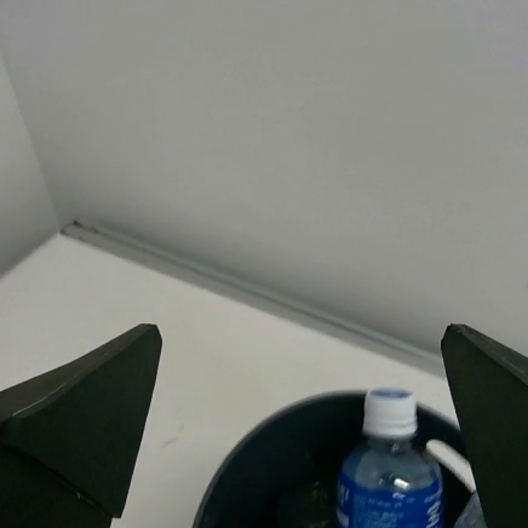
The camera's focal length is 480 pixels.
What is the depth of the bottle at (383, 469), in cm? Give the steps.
True span: about 5.8 cm
Endpoints: (342, 469), (438, 469)
Span in pixels = 438 - 342 = 96 px
Distance from the camera = focal length * true span / span in pixels = 480 * 5.8 / 96 = 29.0 cm
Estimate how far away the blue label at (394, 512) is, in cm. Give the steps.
True span: about 6.1 cm
Endpoints: (337, 512), (441, 512)
Span in pixels = 441 - 337 = 104 px
Distance from the camera = focal length * true span / span in pixels = 480 * 6.1 / 104 = 28.2 cm
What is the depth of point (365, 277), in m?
0.65
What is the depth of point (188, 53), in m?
0.55
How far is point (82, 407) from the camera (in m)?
0.10
